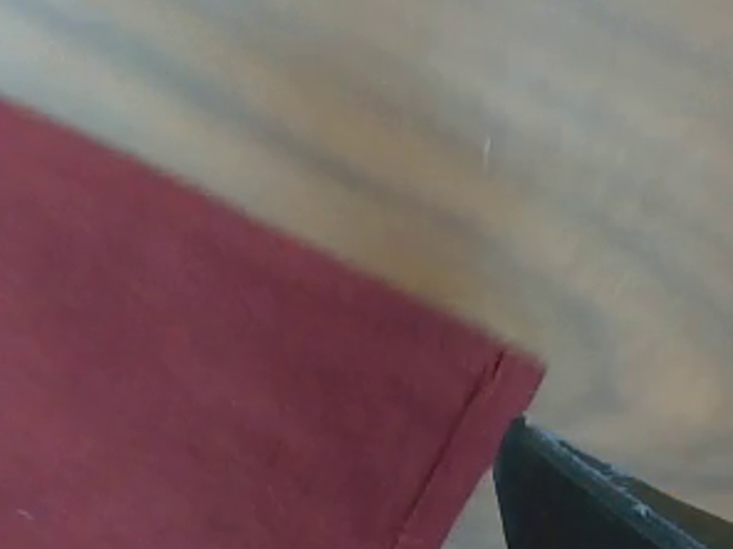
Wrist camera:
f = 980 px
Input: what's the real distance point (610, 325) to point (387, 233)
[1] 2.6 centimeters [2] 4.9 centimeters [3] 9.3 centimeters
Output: 2
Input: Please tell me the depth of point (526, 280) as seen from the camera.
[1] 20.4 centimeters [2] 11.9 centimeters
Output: 1
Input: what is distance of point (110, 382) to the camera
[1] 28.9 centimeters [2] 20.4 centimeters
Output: 2
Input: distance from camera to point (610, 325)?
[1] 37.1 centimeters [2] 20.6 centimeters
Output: 2
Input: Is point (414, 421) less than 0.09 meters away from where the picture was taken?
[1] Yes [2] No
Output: 2
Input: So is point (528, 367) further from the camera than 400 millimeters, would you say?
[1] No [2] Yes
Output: 1
